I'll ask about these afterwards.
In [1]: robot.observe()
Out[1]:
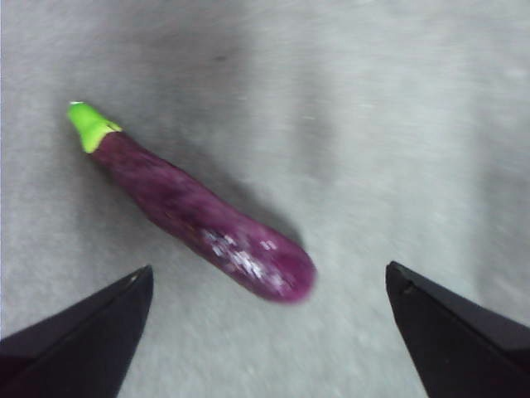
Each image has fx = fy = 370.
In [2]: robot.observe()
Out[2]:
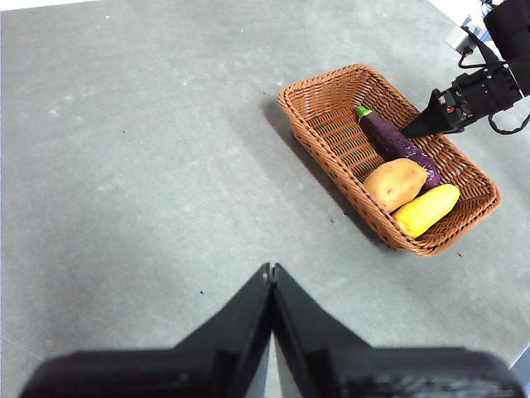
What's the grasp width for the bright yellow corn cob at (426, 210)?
3.7 cm
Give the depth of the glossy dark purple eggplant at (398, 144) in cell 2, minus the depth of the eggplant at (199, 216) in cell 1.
32.6 cm
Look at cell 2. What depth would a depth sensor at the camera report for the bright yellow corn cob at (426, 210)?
46.0 cm
